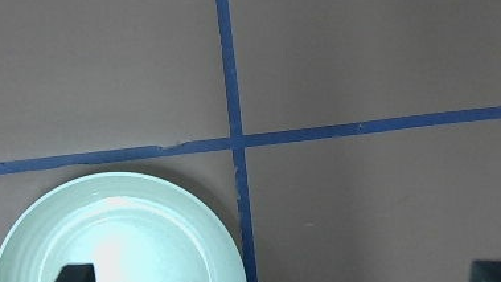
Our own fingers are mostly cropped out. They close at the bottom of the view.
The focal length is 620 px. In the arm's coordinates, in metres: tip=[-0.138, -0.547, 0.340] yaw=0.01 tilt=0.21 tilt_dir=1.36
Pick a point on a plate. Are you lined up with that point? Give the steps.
Plate: at (163, 252)
Where the gripper would land: (242, 177)
Offset right in the image ≈ -0.064 m
Offset up in the image ≈ -0.058 m
Image right, in the arm's axes = (cos(yaw), sin(yaw)) = (cos(0.01), sin(0.01)) = (1.000, 0.010)
Image up, in the arm's axes = (-sin(yaw), cos(yaw)) = (-0.010, 1.000)
Move = offset right × image right + offset up × image up = -0.064 × (1.000, 0.010) + (-0.058) × (-0.010, 1.000) = (-0.063, -0.059) m
Target = tip + move = (-0.138, -0.547) + (-0.063, -0.059) = (-0.201, -0.606) m
Distance to move = √((-0.063)² + (-0.059)²) = 0.086 m
Lined up (within 0.02 m)? 0.086 ≥ 0.02, so no
